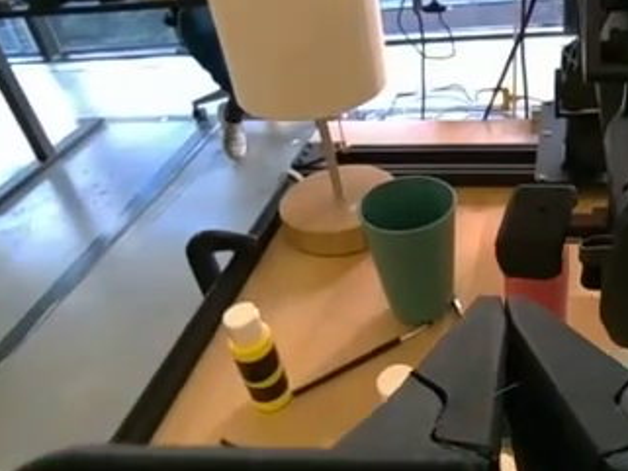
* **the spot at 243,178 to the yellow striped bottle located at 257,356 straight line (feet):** 7
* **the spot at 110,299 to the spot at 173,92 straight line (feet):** 5
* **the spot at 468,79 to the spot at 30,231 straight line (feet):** 6
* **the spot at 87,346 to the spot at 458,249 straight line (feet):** 5
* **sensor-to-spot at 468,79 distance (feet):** 10
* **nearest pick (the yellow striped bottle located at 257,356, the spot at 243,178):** yellow striped bottle located at 257,356
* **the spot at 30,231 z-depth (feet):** 9
